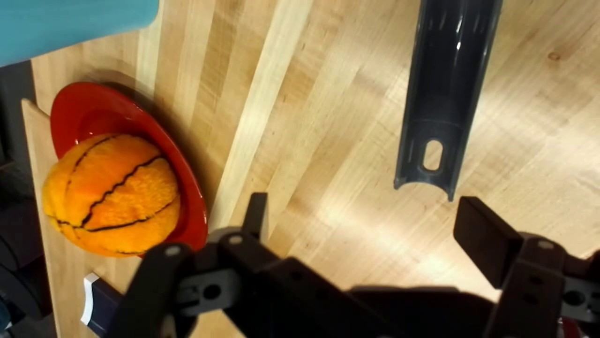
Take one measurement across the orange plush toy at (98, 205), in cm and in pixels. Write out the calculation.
Physical span: about 13.1 cm
Opposite edges: (59, 230), (167, 163)
Span in the image = sqrt((167 - 59)^2 + (230 - 163)^2) = 127 px
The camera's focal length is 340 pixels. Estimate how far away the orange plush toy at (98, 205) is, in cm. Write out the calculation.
Distance from the camera = focal length * physical span / span in the image = 340 * 13.1 / 127 = 35.1 cm
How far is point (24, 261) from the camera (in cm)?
288.6
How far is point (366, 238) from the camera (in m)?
0.32
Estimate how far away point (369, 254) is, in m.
0.33
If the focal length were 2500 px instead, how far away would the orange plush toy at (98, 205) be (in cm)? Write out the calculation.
Distance from the camera = focal length * physical span / span in the image = 2500 * 13.1 / 127 = 257.9 cm
